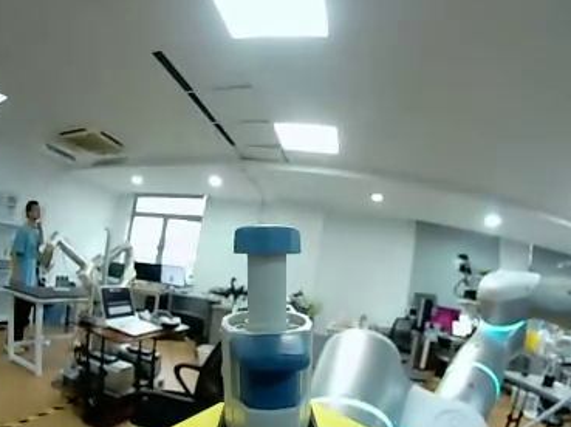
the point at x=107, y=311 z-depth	1.828 m
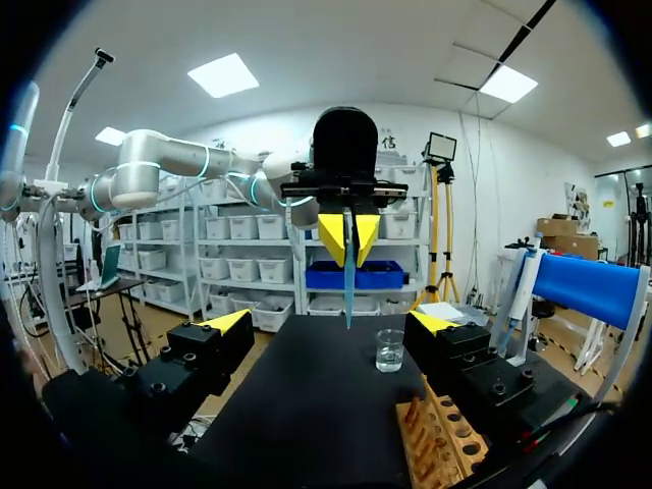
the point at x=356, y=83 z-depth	1.903 m
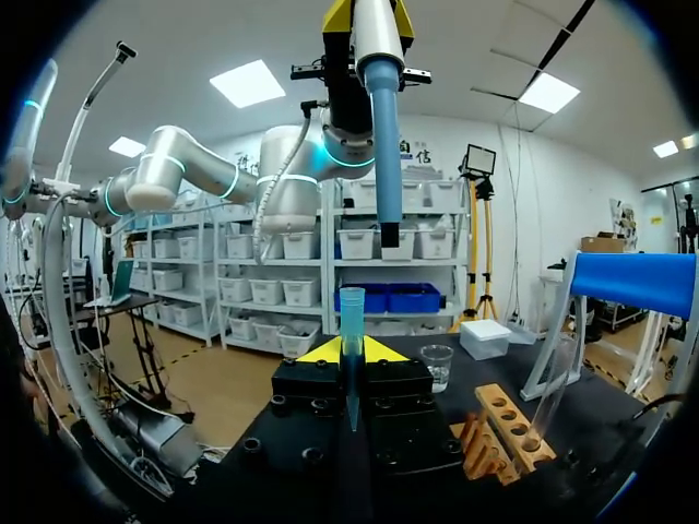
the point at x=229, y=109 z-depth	1.980 m
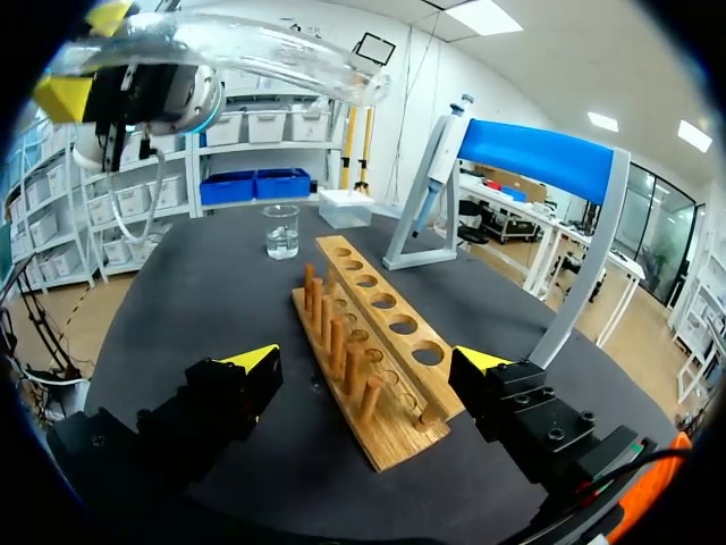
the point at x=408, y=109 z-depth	2.276 m
